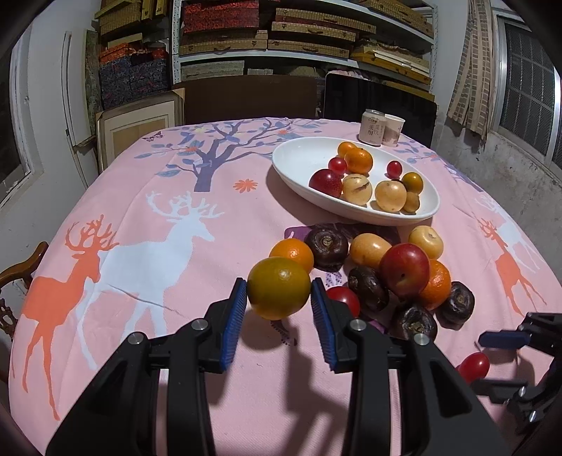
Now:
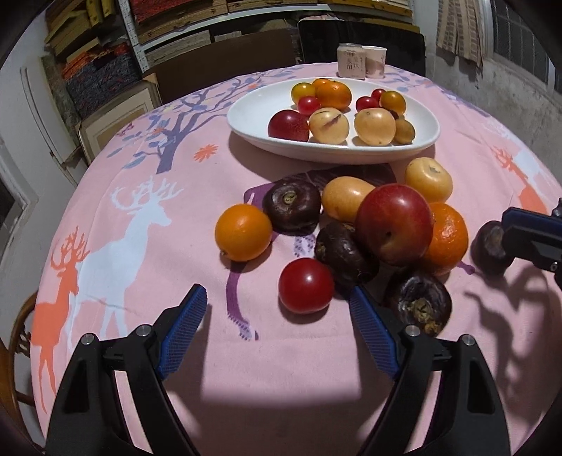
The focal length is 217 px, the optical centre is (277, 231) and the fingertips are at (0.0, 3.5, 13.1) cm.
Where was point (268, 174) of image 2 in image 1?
[303, 218]
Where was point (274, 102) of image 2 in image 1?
[309, 155]
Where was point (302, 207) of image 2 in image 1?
[336, 250]
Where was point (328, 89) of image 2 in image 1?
[356, 155]
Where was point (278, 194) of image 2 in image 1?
[319, 237]
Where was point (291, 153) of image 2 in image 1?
[324, 205]
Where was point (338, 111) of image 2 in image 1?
[365, 178]
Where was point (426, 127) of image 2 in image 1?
[429, 201]
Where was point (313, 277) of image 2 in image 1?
[348, 301]
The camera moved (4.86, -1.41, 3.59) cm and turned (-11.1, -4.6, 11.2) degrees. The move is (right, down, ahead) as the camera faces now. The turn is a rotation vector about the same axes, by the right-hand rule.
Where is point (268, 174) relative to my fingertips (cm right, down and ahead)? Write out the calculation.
Match in image 1: (303, 218)
Lens distortion: small
Without the rotation = (303, 218) rotated by (11.1, 4.6, -11.2) degrees = (315, 168)
Shift in x = 315 − 268 = 47 px
Pixels from centre = 315 − 277 = 38 px
Depth = (focal length × move right − pixels from centre × move ahead) ÷ shift = (217 × 4.86 − 38 × 3.59) ÷ 47 = (1054.62 − 136.42) ÷ 47 = 918.2 ÷ 47 = 19.5 cm
Right of the camera = (x − centre x) × depth ÷ focal length = (268 − 277) × 19.5 ÷ 217 = -0.8 cm
Down from the camera = (y − centre y) × depth ÷ focal length = (174 − 231) × 19.5 ÷ 217 = -5.1 cm
From the fingertips = (right, down, depth) − fingertips = (-0.8, -5.1, 19.5) − (0.0, 3.5, 13.1) = (-0.8, -8.6, 6.4) cm
If I closed now, would that point be between the fingertips? no
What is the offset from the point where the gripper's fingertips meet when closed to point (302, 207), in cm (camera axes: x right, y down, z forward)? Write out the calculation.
Match in image 1: (336, 250)
Lens distortion: small
Without the rotation = (336, 250) rotated by (11.1, 4.6, -11.2) degrees = (354, 194)
Shift in x = 354 − 302 = 52 px
Pixels from centre = 354 − 277 = 77 px
Depth = (focal length × move right − pixels from centre × move ahead) ÷ shift = (217 × 4.86 − 77 × 3.59) ÷ 52 = (1054.62 − 276.43) ÷ 52 = 778.19 ÷ 52 = 15.0 cm
Right of the camera = (x − centre x) × depth ÷ focal length = (302 − 277) × 15.0 ÷ 217 = 1.7 cm
Down from the camera = (y − centre y) × depth ÷ focal length = (207 − 231) × 15.0 ÷ 217 = -1.7 cm
From the fingertips = (right, down, depth) − fingertips = (1.7, -1.7, 15.0) − (0.0, 3.5, 13.1) = (1.7, -5.2, 1.9) cm
If I closed now, would that point be between the fingertips? no
